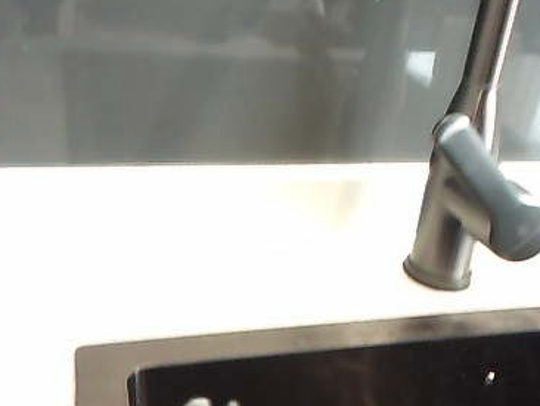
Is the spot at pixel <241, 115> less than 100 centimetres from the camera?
yes
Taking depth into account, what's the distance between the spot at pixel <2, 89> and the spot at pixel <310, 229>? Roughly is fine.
The estimated distance from the spot at pixel <310, 229> to the spot at pixel <2, 89> is 23 centimetres.
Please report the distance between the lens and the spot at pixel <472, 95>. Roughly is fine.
The spot at pixel <472, 95> appears at a camera distance of 41 centimetres.
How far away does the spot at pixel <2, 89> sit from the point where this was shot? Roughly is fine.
The camera sees the spot at pixel <2, 89> at a depth of 42 centimetres.
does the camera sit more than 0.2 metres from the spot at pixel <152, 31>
yes
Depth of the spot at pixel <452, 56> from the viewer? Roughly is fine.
The distance between the lens and the spot at pixel <452, 56> is 49 centimetres.
